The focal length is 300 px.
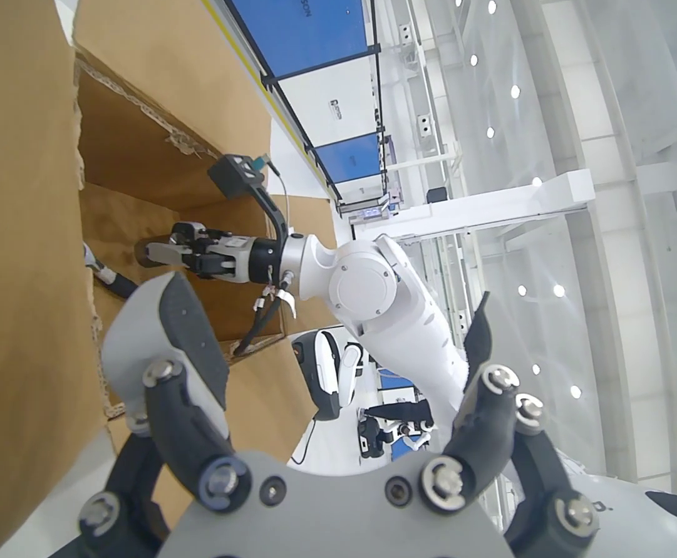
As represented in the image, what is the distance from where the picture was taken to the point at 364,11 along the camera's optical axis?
7.358ft

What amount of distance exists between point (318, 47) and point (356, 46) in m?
0.336

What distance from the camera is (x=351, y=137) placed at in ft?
12.738

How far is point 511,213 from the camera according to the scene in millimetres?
4875

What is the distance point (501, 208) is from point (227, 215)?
540.5 centimetres

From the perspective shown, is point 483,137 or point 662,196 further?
point 483,137

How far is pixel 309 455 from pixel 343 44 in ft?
11.504

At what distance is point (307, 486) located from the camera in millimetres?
56

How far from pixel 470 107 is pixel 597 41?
207.1cm

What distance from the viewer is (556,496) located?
0.204 feet

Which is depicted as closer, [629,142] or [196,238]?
[196,238]

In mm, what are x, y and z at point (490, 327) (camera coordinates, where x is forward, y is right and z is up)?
(103, 52, -17)

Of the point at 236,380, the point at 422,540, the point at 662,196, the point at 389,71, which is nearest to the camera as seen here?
the point at 422,540

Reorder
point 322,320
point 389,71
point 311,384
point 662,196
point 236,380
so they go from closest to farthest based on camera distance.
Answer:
1. point 236,380
2. point 322,320
3. point 311,384
4. point 662,196
5. point 389,71

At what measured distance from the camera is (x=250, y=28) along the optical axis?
229.3 centimetres

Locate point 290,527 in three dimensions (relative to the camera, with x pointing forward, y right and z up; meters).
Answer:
(0.051, -0.009, -0.044)

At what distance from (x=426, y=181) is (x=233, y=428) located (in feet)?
20.773

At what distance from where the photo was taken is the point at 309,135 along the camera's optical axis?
379.7cm

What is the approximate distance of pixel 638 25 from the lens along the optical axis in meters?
3.389

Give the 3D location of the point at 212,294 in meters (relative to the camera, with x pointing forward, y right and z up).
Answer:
(0.473, -0.200, -0.025)

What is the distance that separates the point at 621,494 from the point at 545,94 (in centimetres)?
615.0

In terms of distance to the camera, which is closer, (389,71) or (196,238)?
(196,238)

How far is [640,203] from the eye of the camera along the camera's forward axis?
13.474 feet
